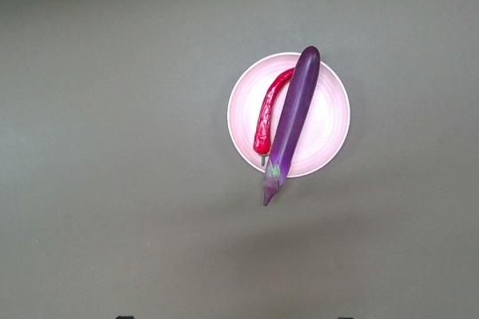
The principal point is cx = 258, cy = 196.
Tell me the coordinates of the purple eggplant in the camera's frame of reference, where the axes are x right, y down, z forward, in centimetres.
(7.0, -18.3, 50.6)
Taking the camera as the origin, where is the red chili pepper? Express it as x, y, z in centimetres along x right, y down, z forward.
(0.6, -8.9, 55.7)
